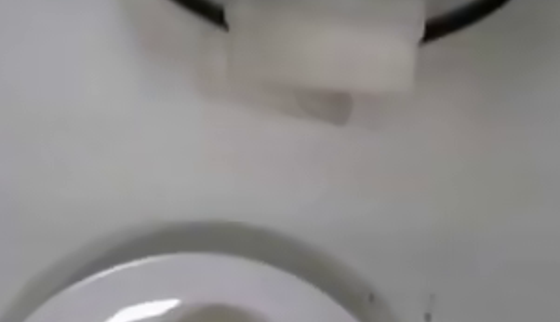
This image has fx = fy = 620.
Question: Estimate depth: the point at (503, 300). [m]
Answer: The point at (503, 300) sits about 0.435 meters away.

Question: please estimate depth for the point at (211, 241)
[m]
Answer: Maybe 0.427 meters.

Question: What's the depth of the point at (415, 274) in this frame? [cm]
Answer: It's roughly 43.4 centimeters from the lens.

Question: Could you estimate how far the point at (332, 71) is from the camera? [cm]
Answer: I'd estimate 26.3 centimeters.

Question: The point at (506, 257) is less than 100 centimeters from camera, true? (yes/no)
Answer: Yes

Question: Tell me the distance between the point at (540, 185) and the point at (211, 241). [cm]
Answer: Roughly 24.6 centimeters in a straight line.

